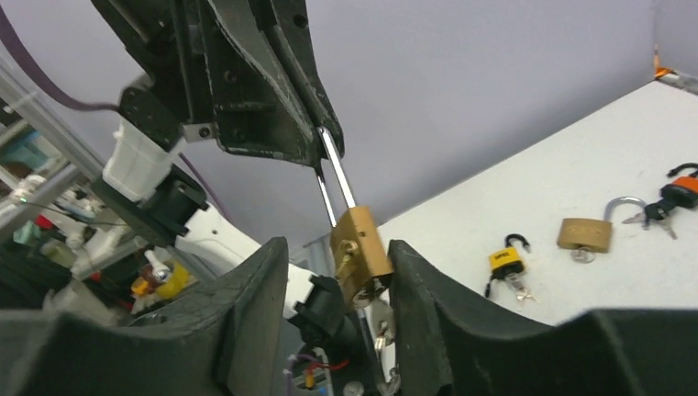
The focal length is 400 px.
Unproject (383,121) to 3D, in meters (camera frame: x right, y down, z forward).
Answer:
(0.067, -0.147, 0.772)

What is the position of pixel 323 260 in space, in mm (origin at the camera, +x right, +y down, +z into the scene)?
(-54, 131, 841)

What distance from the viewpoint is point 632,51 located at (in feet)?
2.610

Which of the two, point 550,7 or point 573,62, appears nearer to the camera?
point 550,7

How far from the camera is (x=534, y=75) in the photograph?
782mm

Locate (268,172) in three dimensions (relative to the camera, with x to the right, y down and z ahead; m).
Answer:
(-0.159, -0.051, 0.783)

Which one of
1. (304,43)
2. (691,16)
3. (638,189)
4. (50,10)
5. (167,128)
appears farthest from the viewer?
(691,16)

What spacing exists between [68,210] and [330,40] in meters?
1.077

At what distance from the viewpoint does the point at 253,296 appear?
9.7 centimetres

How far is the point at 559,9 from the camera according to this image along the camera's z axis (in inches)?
28.31

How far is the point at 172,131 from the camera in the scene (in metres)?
0.334

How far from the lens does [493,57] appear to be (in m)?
0.745

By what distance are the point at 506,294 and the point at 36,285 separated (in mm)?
2476

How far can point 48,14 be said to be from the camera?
0.562 m

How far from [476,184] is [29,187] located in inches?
48.89

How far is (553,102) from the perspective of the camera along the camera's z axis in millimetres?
824

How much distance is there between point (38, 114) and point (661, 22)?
3.643ft

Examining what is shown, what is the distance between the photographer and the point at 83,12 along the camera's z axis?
569mm

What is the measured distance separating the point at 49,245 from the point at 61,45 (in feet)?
5.882

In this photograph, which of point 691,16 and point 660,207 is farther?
point 691,16

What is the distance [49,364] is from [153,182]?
18.46 inches

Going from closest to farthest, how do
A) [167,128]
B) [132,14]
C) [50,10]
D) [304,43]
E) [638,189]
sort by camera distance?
[304,43] < [132,14] < [167,128] < [50,10] < [638,189]
